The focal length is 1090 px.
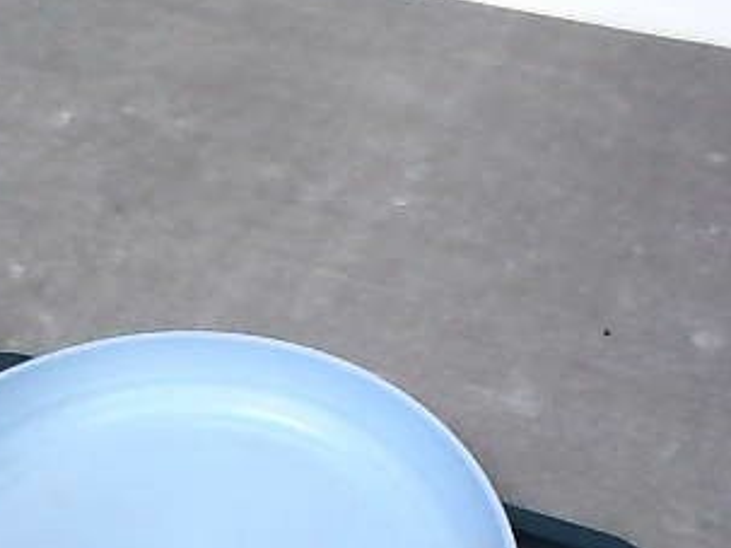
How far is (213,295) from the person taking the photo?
46.3cm

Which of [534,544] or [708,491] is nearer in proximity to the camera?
[534,544]

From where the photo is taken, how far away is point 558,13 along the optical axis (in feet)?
2.299

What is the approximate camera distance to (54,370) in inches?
14.58

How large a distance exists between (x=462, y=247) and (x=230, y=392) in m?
0.160

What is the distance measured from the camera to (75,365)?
37.4 cm

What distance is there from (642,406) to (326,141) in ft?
0.754

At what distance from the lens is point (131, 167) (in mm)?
542

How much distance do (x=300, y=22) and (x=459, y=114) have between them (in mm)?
139

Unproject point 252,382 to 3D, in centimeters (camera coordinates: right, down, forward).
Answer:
(-4.0, 3.8, 38.1)

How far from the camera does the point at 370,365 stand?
431mm

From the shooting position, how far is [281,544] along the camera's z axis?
345 millimetres

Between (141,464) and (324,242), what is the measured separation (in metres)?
0.165

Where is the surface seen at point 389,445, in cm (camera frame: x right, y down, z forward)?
(0.8, 5.8, 36.4)

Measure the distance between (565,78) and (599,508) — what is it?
0.325 metres

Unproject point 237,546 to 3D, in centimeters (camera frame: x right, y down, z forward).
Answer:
(-4.1, 8.8, 34.4)

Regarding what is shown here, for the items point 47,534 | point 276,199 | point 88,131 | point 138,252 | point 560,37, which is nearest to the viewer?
point 47,534

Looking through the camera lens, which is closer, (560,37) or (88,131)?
(88,131)

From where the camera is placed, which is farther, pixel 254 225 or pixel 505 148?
pixel 505 148

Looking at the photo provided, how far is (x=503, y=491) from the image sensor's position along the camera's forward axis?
381 millimetres

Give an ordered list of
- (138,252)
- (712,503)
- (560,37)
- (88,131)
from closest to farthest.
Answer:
(712,503)
(138,252)
(88,131)
(560,37)

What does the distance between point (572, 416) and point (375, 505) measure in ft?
0.325

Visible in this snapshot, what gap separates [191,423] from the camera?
376mm
